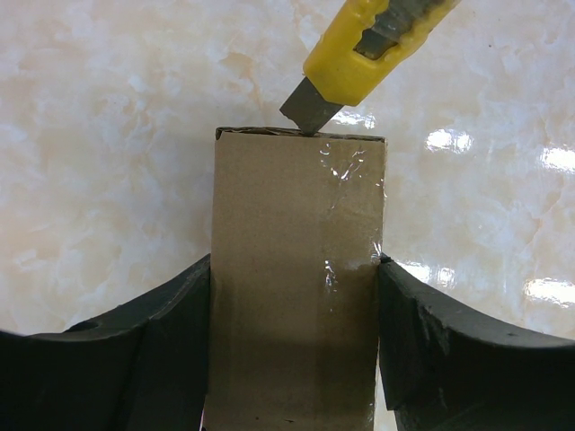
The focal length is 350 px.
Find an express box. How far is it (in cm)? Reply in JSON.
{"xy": [287, 224], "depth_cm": 12.3}
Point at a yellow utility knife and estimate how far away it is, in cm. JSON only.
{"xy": [368, 44], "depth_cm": 8.8}
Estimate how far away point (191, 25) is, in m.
0.22
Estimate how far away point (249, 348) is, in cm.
12.1
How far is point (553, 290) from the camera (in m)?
0.23
